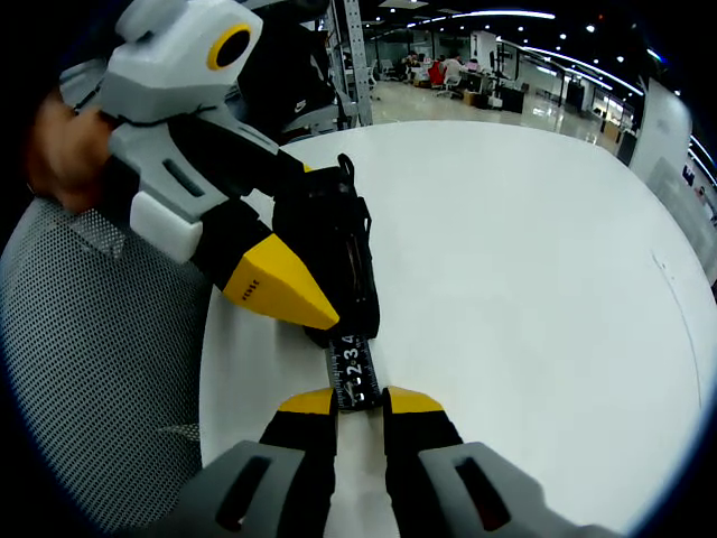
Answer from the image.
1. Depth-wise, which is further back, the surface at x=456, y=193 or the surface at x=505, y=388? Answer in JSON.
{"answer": "surface at x=456, y=193"}
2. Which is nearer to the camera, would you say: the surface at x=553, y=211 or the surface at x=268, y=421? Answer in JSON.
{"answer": "surface at x=268, y=421"}
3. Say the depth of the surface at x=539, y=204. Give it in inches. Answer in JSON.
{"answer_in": 8.3}
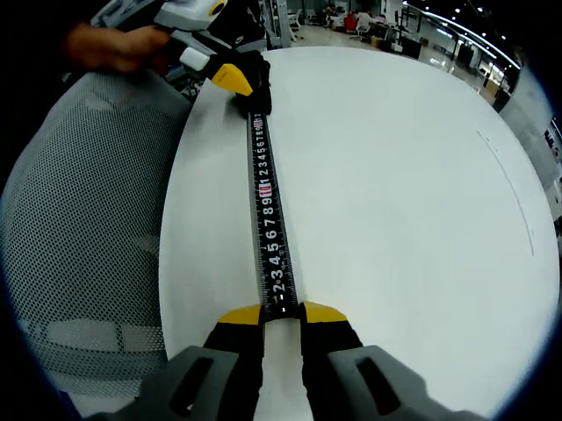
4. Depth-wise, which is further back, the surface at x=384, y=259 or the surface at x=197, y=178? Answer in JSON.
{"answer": "surface at x=197, y=178"}
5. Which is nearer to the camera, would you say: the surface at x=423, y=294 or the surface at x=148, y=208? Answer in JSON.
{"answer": "surface at x=423, y=294"}
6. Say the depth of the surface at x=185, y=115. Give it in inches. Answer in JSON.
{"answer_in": 10.7}
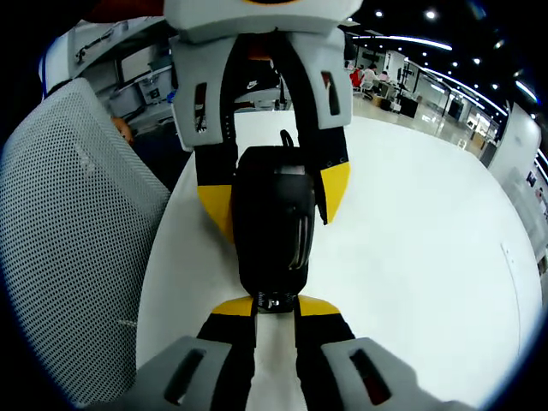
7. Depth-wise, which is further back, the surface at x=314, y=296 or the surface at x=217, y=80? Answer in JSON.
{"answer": "surface at x=314, y=296"}
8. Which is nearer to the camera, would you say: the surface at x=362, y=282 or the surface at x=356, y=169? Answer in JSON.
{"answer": "surface at x=362, y=282"}
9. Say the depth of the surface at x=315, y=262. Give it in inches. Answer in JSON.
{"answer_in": 5.7}
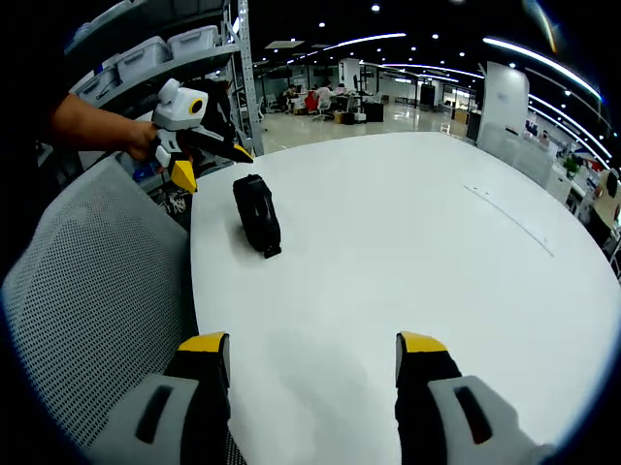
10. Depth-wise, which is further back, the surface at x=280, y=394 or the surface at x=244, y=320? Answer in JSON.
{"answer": "surface at x=244, y=320"}
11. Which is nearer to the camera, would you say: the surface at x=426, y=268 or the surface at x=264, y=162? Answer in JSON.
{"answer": "surface at x=426, y=268"}
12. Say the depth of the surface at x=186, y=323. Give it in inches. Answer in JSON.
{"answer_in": 8.3}
